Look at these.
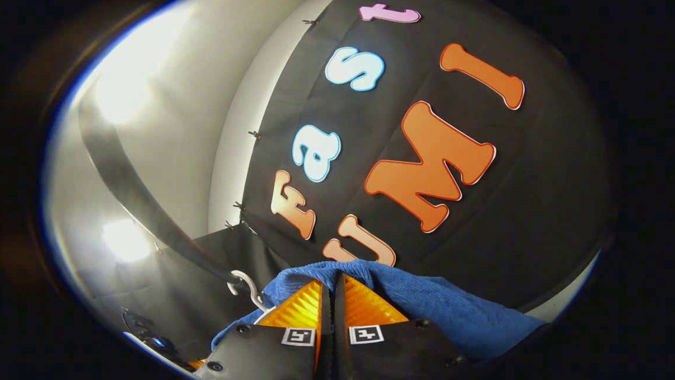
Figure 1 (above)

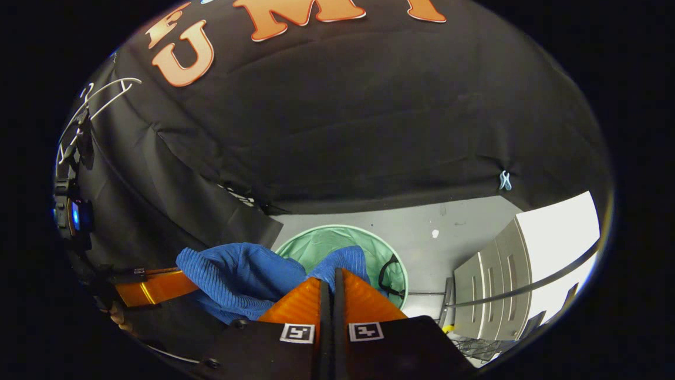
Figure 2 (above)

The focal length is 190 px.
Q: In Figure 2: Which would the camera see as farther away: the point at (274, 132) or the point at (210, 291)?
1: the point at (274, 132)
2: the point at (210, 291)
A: 1
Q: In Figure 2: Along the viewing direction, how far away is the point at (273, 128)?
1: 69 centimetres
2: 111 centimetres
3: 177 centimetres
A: 1
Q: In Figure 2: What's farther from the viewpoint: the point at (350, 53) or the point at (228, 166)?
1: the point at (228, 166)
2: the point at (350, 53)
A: 1
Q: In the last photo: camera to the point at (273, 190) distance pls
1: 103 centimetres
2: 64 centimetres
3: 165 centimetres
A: 1
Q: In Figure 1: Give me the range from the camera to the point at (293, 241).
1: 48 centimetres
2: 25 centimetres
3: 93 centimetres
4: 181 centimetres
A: 3
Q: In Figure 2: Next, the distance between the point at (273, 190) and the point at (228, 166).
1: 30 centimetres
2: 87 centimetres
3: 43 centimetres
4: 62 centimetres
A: 1
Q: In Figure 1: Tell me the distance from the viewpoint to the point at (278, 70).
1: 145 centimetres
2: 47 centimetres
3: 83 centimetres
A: 3
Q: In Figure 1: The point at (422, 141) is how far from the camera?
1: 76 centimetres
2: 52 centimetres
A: 2
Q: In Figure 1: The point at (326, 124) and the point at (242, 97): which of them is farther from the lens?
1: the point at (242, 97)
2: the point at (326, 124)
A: 1
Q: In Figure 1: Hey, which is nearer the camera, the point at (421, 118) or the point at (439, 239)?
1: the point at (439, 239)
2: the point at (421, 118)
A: 2
